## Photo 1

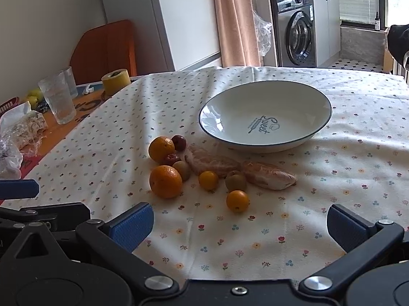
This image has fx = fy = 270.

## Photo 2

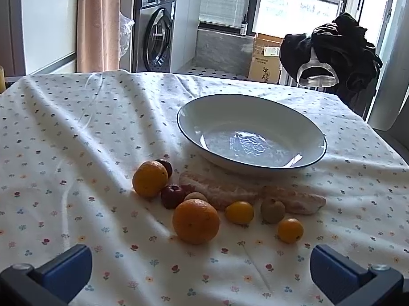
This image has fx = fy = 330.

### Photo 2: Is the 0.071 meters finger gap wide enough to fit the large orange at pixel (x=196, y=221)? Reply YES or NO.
YES

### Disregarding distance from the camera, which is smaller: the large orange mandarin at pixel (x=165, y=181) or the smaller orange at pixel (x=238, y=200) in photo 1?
The smaller orange

